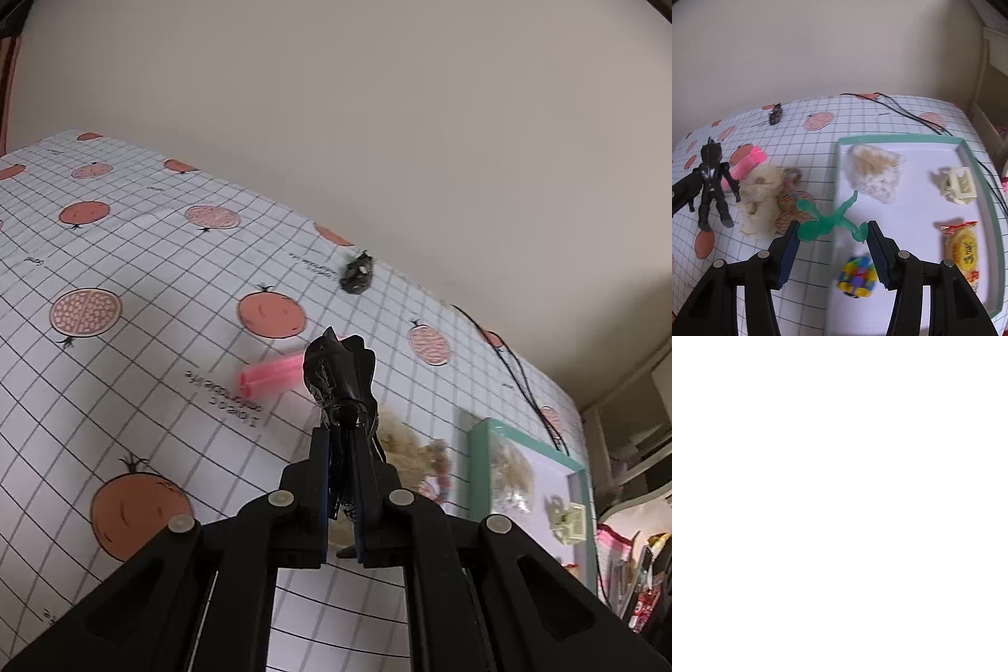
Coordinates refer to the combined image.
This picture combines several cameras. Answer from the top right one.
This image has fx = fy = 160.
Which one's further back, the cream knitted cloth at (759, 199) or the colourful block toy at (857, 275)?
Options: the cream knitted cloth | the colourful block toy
the cream knitted cloth
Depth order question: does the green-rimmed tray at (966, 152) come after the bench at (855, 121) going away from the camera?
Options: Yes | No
No
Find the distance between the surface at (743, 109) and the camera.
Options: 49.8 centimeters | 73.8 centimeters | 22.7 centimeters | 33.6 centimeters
49.8 centimeters
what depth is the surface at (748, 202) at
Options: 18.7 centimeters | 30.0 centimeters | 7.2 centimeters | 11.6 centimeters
18.7 centimeters
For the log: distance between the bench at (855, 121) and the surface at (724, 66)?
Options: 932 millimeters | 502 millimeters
502 millimeters
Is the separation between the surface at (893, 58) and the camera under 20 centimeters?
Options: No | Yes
No
